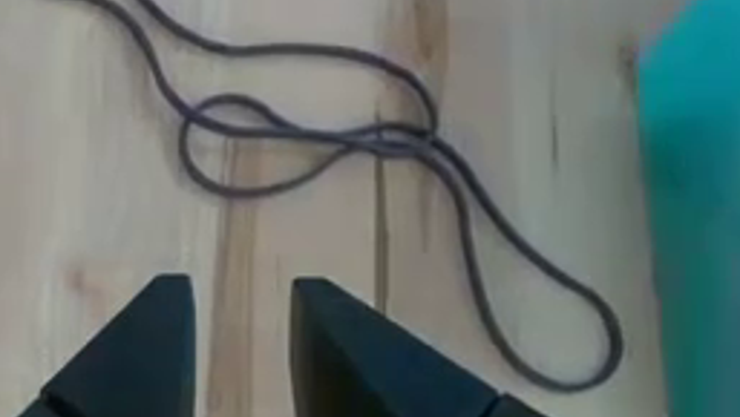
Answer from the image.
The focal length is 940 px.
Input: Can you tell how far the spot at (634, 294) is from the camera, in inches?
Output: Depth: 11 inches.
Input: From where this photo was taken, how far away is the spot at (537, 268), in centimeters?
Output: Depth: 28 centimeters.
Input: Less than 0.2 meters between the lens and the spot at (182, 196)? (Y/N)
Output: N.
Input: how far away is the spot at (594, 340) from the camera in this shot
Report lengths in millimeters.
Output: The camera is 275 millimeters from the spot at (594, 340).
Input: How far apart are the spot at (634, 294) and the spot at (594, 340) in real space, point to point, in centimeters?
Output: I'd say 2 centimeters.
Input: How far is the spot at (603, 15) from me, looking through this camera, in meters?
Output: It's roughly 0.32 meters from the lens.
